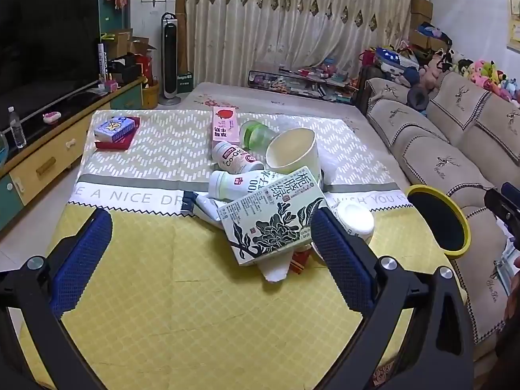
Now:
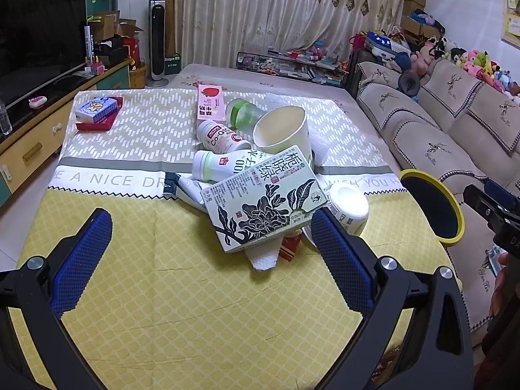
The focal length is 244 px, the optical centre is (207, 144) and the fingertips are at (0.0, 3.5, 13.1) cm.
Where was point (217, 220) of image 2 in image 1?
[233, 236]
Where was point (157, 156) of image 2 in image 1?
[175, 176]
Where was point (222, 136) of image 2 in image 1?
[237, 157]
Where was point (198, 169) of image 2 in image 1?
[214, 188]
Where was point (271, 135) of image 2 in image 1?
[283, 156]
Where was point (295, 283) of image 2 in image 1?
[304, 294]
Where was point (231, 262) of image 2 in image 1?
[245, 275]
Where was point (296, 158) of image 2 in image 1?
[306, 178]
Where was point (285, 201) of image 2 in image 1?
[295, 218]
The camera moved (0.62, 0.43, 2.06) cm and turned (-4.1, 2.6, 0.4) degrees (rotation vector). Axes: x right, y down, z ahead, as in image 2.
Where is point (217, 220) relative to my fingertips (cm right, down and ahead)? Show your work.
Same point in image 1: (233, 236)
Lens distortion: small
Without the rotation = (233, 236) rotated by (4.1, -2.6, -0.4) degrees = (222, 216)
Disparity in x = 222 − 217 = 5 px, too small to triangulate
Estimated depth ≈ 24.2 cm
Right of the camera ≈ 1.0 cm
Down from the camera ≈ 7.8 cm
From the fingertips = (right, down, depth) − fingertips = (1.0, 7.8, 24.2) − (0.0, 3.5, 13.1) = (1.0, 4.3, 11.1) cm
Is that point where the fingertips would close? no
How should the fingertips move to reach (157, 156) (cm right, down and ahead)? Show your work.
Same point in image 1: (175, 176)
Lens distortion: small
Without the rotation = (175, 176) rotated by (4.1, -2.6, -0.4) degrees = (164, 159)
Disparity in x = 164 − 157 = 7 px, too small to triangulate
Estimated depth ≈ 38.1 cm
Right of the camera = (x − centre x) × depth ÷ focal length = (157 − 207) × 38.1 ÷ 244 = -7.8 cm
Down from the camera = (y − centre y) × depth ÷ focal length = (156 − 144) × 38.1 ÷ 244 = 1.9 cm
From the fingertips = (right, down, depth) − fingertips = (-7.8, 1.9, 38.1) − (0.0, 3.5, 13.1) = (-7.8, -1.6, 25.0) cm
Is that point where the fingertips would close? no
